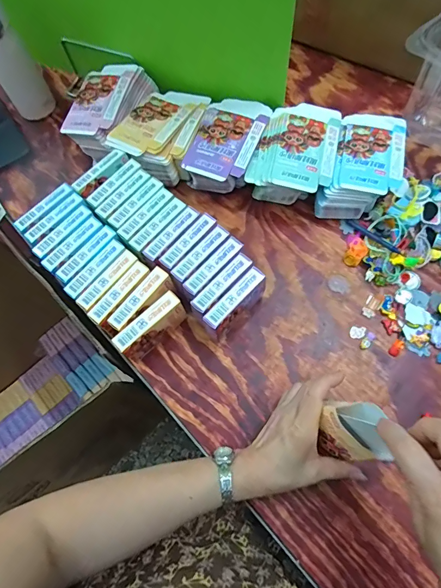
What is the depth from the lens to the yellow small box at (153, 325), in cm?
47.4
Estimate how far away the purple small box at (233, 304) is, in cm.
47.7
